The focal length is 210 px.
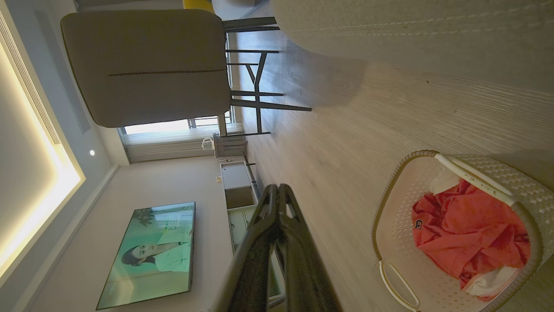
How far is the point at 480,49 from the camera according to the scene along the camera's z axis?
4.92 inches

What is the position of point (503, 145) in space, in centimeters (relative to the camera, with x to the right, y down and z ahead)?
(39.0, -1.3, 34.9)

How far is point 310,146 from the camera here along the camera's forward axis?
1.168m

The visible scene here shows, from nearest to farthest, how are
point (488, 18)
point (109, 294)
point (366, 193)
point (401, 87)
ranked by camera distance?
1. point (488, 18)
2. point (401, 87)
3. point (366, 193)
4. point (109, 294)

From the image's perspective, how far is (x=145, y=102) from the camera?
0.825m

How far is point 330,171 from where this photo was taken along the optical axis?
98.2cm

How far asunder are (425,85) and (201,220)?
264.5 centimetres

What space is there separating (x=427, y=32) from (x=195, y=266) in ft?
8.140

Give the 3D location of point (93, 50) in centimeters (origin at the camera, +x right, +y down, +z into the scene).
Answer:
(-61.2, -34.4, 69.0)

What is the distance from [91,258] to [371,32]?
3.116 meters

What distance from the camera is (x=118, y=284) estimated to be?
191.3cm

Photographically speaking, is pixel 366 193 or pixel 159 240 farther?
pixel 159 240

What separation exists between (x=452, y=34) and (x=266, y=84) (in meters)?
1.847

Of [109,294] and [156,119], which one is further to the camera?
[109,294]

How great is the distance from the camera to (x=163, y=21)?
0.761m

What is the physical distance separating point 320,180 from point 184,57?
0.824m

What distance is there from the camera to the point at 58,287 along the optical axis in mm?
1909

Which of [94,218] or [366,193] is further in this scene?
[94,218]

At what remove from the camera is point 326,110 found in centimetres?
94.8

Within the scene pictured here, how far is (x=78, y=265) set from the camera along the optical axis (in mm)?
2107

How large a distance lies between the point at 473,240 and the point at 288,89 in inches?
48.19

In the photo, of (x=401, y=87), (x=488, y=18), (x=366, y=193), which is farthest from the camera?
(x=366, y=193)

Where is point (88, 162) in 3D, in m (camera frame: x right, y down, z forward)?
(-2.763, 0.127, 3.062)
